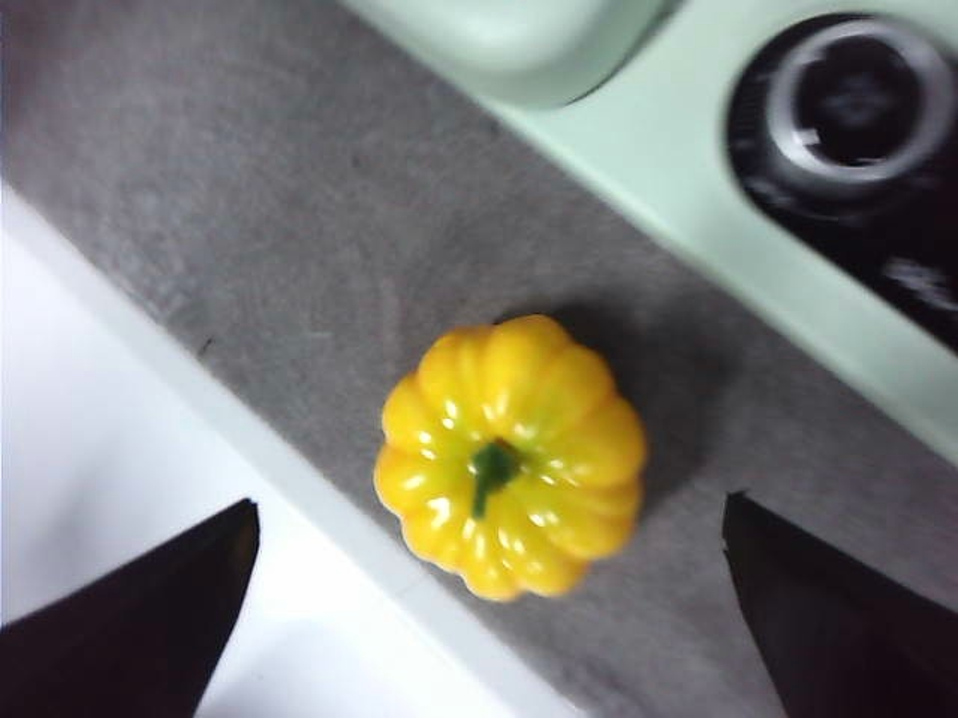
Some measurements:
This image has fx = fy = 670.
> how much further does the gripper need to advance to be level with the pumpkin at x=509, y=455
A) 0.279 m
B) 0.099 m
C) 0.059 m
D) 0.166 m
C
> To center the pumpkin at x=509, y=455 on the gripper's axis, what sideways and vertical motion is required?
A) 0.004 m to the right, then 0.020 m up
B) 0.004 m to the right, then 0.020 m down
B
